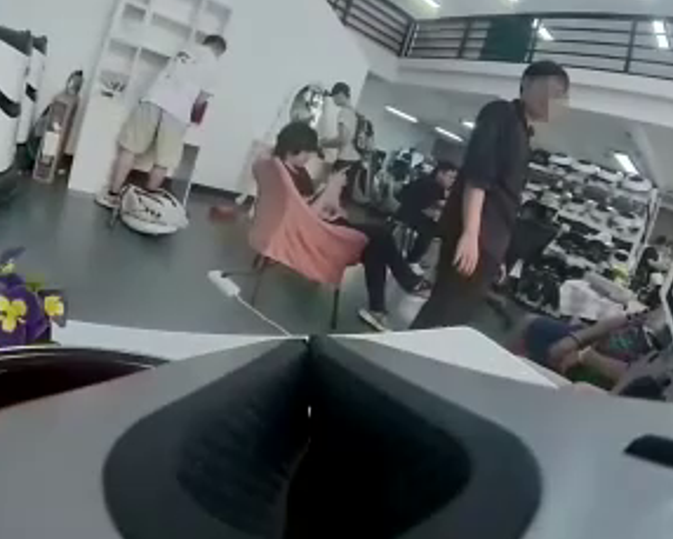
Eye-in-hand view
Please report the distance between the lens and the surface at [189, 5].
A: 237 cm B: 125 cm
A
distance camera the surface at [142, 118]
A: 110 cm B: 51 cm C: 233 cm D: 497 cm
C
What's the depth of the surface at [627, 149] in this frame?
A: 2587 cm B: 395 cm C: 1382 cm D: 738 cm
B
